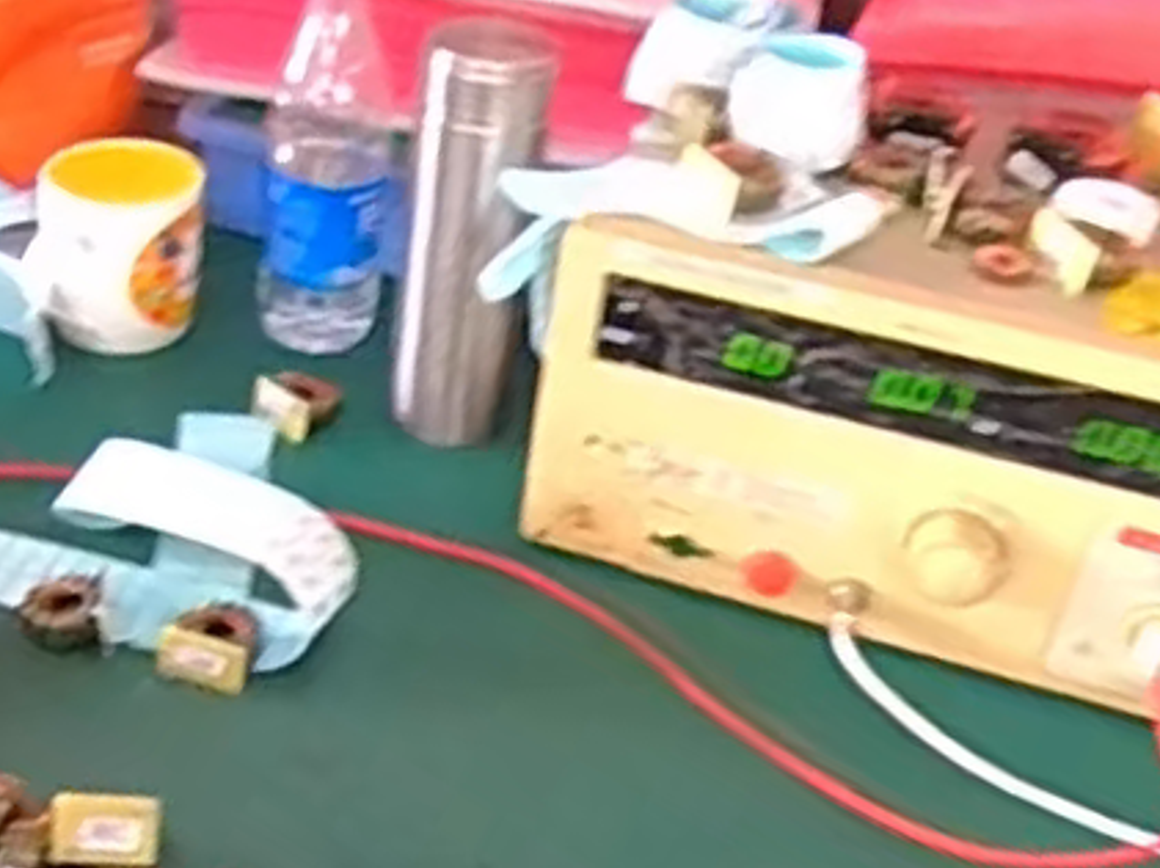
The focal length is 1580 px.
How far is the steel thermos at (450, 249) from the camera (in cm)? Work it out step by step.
Edge pixels: (498, 19), (436, 447)
Physical size across the view ≈ 21.4 cm
Size in the image = √((498 − 436)² + (447 − 19)²) = 432 px
Depth = focal length × physical size ÷ size in the image = 1580 × 21.4 ÷ 432 = 78.3 cm
